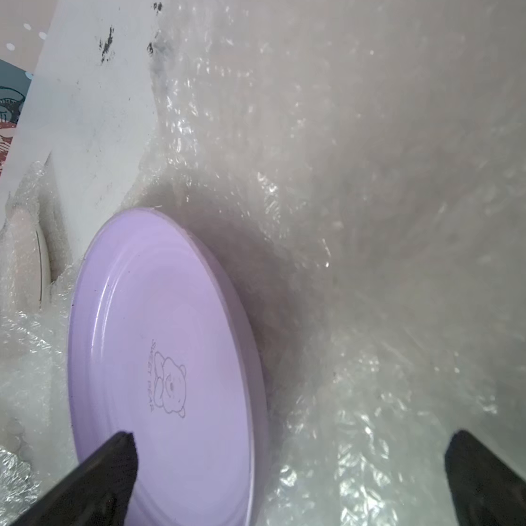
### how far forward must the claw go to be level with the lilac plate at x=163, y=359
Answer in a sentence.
The forward distance from the fingertips along the tool axis to the lilac plate is 9.7 cm.

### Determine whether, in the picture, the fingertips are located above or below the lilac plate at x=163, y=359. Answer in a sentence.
The fingertips appear below the lilac plate at x=163, y=359 in the picture.

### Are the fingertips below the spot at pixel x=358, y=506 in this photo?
No.

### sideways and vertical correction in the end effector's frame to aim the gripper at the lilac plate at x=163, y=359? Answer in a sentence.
To center the lilac plate at x=163, y=359 on the tool axis, the gripper moves 8.5 cm left and 5.5 cm down.

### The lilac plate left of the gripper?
yes

